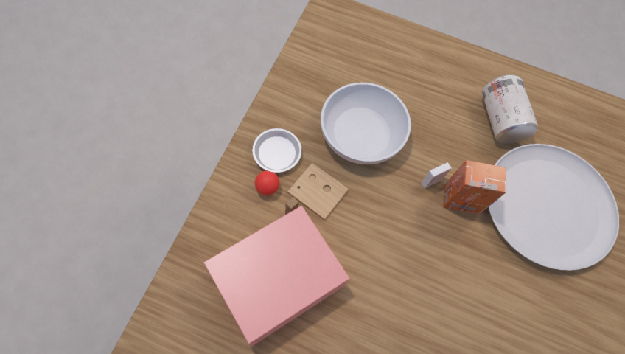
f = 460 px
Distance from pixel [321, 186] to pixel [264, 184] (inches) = 4.1
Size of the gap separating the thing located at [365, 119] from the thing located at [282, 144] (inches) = 1.8
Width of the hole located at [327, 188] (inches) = 0.6
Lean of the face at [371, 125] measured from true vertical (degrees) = 90
